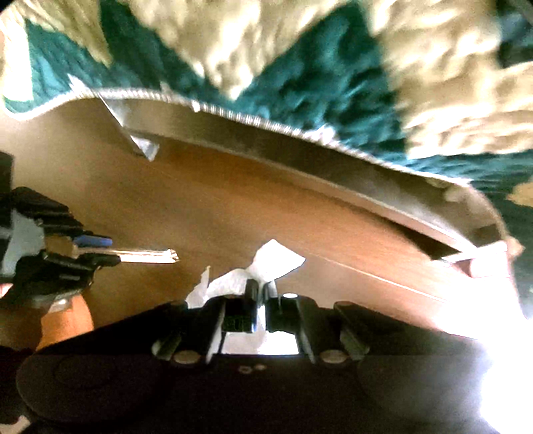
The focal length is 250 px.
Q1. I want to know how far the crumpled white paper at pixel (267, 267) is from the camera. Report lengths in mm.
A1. That's 131 millimetres.

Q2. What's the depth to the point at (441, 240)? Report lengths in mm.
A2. It's 264 millimetres away.

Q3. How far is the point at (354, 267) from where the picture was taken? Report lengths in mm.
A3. Somewhere near 343 millimetres.

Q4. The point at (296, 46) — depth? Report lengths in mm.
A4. The point at (296, 46) sits about 83 millimetres away.

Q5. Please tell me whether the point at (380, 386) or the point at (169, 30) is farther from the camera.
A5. The farther one is the point at (169, 30).

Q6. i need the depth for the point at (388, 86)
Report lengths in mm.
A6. Roughly 86 millimetres.

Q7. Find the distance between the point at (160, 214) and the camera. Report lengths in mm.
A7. The camera is 391 millimetres from the point at (160, 214).

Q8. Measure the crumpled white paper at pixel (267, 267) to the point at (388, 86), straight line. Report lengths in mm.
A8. I'd say 109 millimetres.

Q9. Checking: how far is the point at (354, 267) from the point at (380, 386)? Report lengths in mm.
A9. Best guess: 317 millimetres.

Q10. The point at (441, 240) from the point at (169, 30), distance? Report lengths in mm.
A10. 348 millimetres

